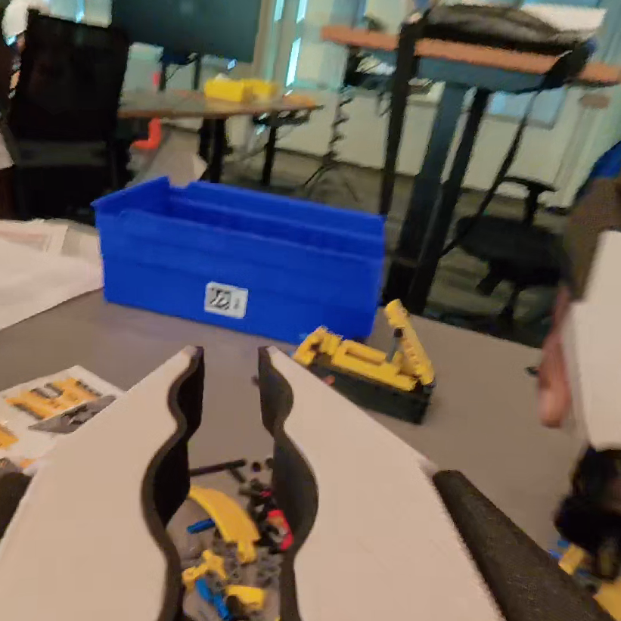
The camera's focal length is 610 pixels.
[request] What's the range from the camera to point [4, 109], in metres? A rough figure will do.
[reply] Roughly 1.92 metres.
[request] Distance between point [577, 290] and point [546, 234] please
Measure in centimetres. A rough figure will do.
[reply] The distance is about 252 centimetres.
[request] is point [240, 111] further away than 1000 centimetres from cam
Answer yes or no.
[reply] no
